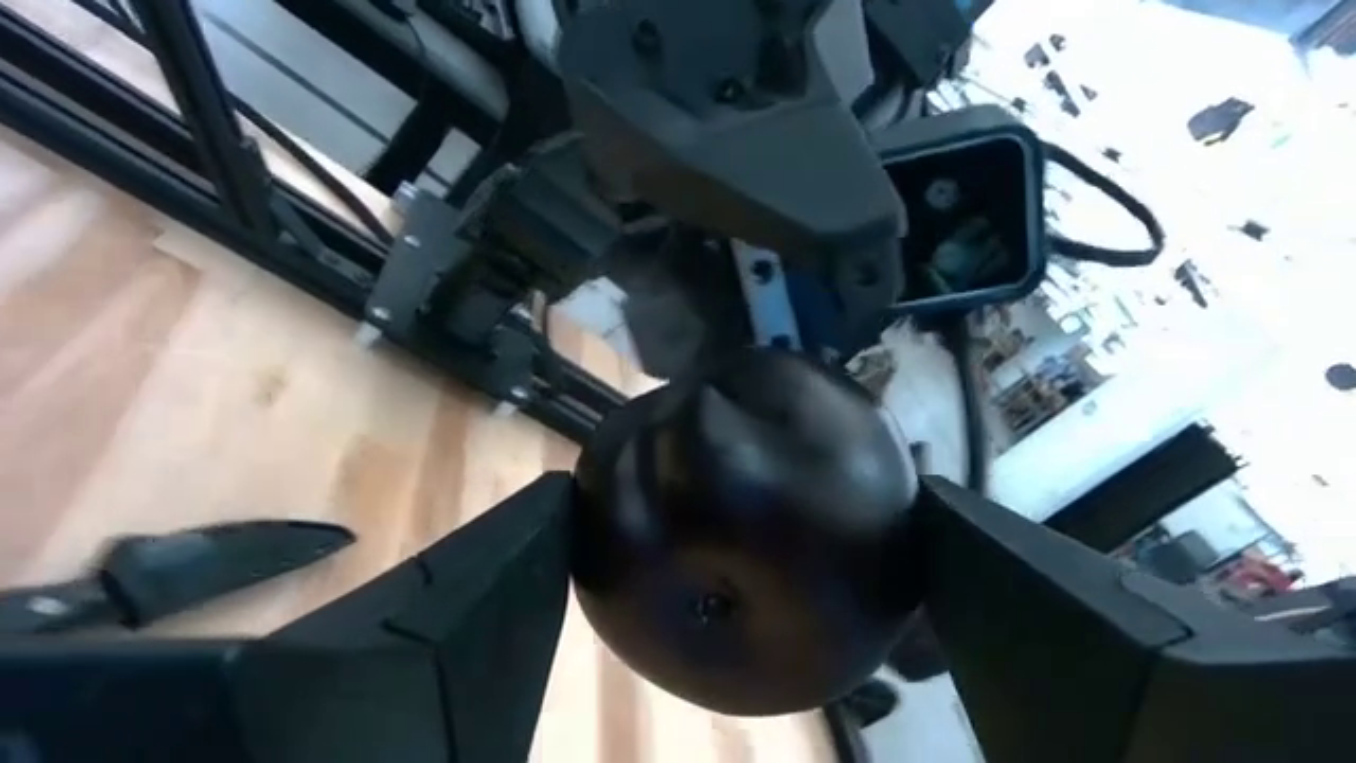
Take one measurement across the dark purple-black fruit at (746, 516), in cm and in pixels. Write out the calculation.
Real size ~ 5.5 cm
Edge pixels: (746, 348), (746, 715)
Apparent size = 715 - 348 = 367 px
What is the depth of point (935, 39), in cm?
22.3
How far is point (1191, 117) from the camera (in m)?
4.203
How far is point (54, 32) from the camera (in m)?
0.400
